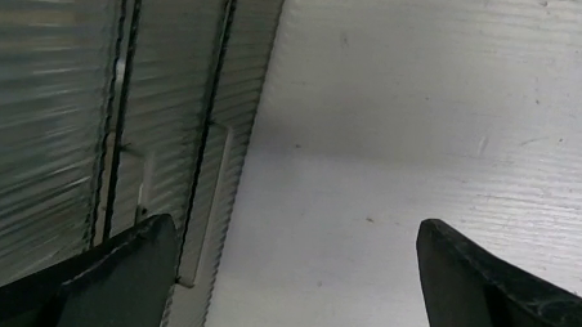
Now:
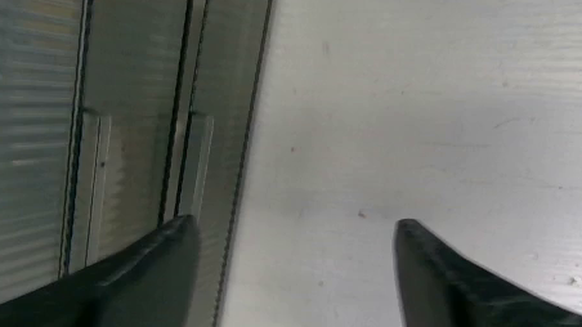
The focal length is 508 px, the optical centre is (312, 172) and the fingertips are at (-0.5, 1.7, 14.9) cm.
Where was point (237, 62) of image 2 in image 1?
[252, 52]
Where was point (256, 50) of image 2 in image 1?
[269, 38]
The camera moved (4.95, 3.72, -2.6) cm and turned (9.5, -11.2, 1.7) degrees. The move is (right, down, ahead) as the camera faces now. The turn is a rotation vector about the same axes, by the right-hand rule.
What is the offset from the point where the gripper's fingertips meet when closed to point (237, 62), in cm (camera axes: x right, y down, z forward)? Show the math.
Match in image 1: (252, 52)
Lens distortion: small
With the camera's turn undone = (252, 52) rotated by (-9.5, 11.2, -1.7) degrees = (350, 139)
Shift in x = 350 - 237 = 113 px
Pixels from centre = 350 - 312 = 38 px
Depth = (focal length · move right - pixels from centre · move ahead) / shift = (508 · 4.95 - 38 · (-2.6)) / 113 = (2514.6 - (-98.8)) / 113 = 2613.4 / 113 = 23.1 cm
Right of the camera = (x - centre x) · depth / focal length = (237 - 312) · 23.1 / 508 = -3.4 cm
Down from the camera = (y - centre y) · depth / focal length = (62 - 172) · 23.1 / 508 = -5.0 cm
From the fingertips = (right, down, depth) - fingertips = (-3.4, -5.0, 23.1) - (-0.5, 1.7, 14.9) = (-2.9, -6.7, 8.2) cm
Would the fingertips close on that exact spot? no
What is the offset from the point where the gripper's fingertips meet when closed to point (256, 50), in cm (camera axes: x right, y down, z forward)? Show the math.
Match in image 1: (269, 38)
Lens distortion: small
With the camera's turn undone = (269, 38) rotated by (-9.5, 11.2, -1.7) degrees = (366, 125)
Shift in x = 366 - 256 = 110 px
Pixels from centre = 366 - 312 = 54 px
Depth = (focal length · move right - pixels from centre · move ahead) / shift = (508 · 4.95 - 54 · (-2.6)) / 110 = (2514.6 - (-140.4)) / 110 = 2655 / 110 = 24.1 cm
Right of the camera = (x - centre x) · depth / focal length = (256 - 312) · 24.1 / 508 = -2.7 cm
Down from the camera = (y - centre y) · depth / focal length = (50 - 172) · 24.1 / 508 = -5.8 cm
From the fingertips = (right, down, depth) - fingertips = (-2.7, -5.8, 24.1) - (-0.5, 1.7, 14.9) = (-2.2, -7.5, 9.2) cm
Would the fingertips close on that exact spot? no
